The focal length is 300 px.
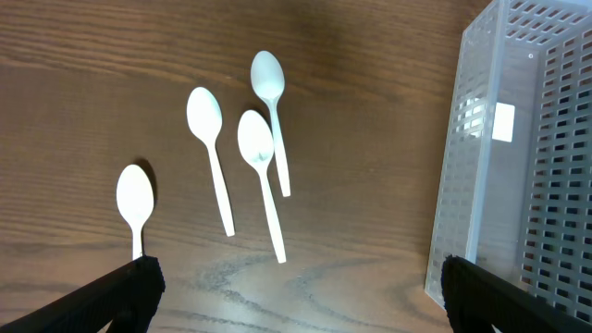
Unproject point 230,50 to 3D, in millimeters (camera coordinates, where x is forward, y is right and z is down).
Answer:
(345, -78, -135)

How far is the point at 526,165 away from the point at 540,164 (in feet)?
0.053

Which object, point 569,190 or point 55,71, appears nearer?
point 569,190

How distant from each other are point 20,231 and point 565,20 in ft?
2.017

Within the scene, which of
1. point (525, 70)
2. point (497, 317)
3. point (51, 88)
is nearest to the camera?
point (497, 317)

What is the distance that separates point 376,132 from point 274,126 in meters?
0.118

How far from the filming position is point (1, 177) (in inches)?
12.47

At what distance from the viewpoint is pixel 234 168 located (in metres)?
0.334

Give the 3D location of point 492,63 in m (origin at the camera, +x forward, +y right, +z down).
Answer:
(0.278, 0.181, -0.097)

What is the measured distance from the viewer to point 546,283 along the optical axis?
1.002 ft

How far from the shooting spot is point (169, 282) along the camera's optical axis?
31.9 centimetres

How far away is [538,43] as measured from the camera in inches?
13.85

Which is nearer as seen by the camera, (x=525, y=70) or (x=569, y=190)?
(x=569, y=190)

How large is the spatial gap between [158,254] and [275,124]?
7.45 inches

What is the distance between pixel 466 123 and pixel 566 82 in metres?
0.125

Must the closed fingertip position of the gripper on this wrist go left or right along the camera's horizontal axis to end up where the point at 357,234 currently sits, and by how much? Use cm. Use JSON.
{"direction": "right", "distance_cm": 6.7}

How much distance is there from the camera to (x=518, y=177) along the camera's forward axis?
352 millimetres

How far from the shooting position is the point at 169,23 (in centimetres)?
34.3

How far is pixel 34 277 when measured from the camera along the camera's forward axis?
0.311 metres

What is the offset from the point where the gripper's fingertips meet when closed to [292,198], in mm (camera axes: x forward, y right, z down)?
(241, -5, 1)

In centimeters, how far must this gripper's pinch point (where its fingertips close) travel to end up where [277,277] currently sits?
24.9

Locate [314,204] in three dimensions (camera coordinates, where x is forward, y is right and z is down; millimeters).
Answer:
(337, 18, 42)

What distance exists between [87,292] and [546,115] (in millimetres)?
443

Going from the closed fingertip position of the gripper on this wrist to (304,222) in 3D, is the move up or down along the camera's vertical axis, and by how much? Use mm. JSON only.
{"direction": "down", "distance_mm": 28}

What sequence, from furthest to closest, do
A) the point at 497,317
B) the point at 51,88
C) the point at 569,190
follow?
the point at 51,88
the point at 569,190
the point at 497,317

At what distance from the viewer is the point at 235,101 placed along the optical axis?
34.0 cm

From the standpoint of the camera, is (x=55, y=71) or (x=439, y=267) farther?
(x=55, y=71)
